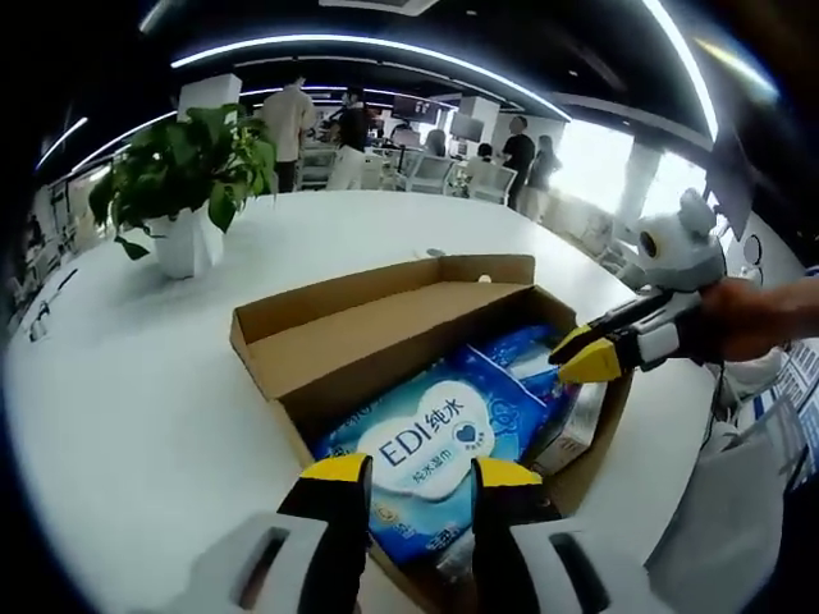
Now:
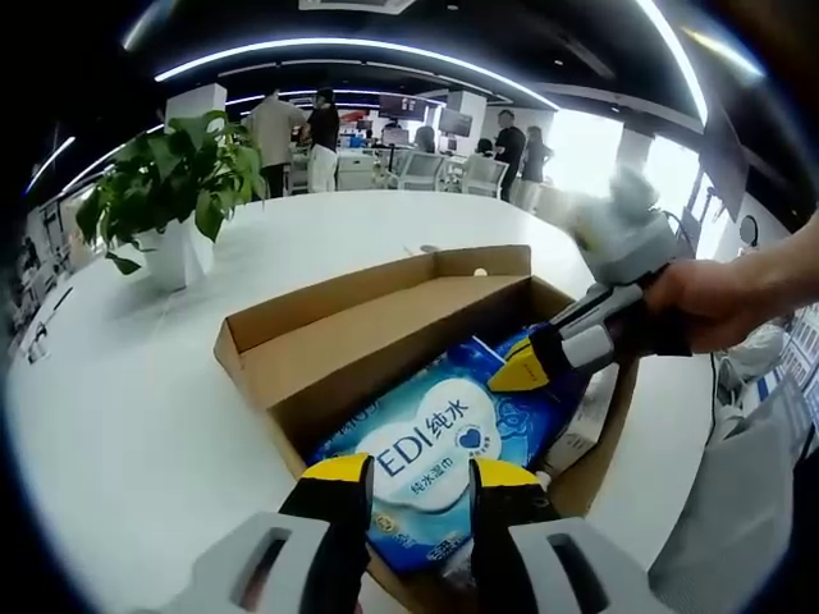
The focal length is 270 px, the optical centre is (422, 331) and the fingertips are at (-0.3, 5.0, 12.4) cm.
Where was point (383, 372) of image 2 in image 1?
[388, 369]
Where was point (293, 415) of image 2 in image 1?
[302, 404]
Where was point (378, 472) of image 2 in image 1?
[378, 468]
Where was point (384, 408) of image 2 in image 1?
[387, 404]
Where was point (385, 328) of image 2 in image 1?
[392, 327]
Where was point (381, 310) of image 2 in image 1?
[388, 309]
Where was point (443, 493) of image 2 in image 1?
[442, 482]
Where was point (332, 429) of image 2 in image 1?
[337, 420]
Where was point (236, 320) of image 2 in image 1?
[245, 311]
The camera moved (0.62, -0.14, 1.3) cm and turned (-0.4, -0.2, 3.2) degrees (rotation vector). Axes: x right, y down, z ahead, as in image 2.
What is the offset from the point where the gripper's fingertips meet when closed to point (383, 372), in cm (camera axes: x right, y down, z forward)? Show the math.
Match in image 1: (388, 369)
Lens distortion: small
Without the rotation = (388, 369) rotated by (0.4, 0.2, -3.2) degrees = (391, 369)
Disparity in x = 391 - 383 = 8 px, too small to triangulate
Depth ≈ 18.0 cm
Right of the camera = (x - centre x) × depth / focal length = (383 - 422) × 18.0 / 270 = -2.6 cm
Down from the camera = (y - centre y) × depth / focal length = (372 - 331) × 18.0 / 270 = 2.7 cm
From the fingertips = (right, down, depth) - fingertips = (-2.6, 2.7, 18.0) - (-0.3, 5.0, 12.4) = (-2.3, -2.3, 5.6) cm
Between the fingers? no
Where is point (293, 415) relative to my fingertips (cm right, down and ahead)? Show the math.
Match in image 1: (302, 404)
Lens distortion: too large to triangulate
Depth ≈ 13.6 cm
Right of the camera ≈ -7.3 cm
Down from the camera ≈ 4.7 cm
From the fingertips = (right, down, depth) - fingertips = (-7.3, 4.7, 13.6) - (-0.3, 5.0, 12.4) = (-7.0, -0.3, 1.2) cm
Between the fingers? no
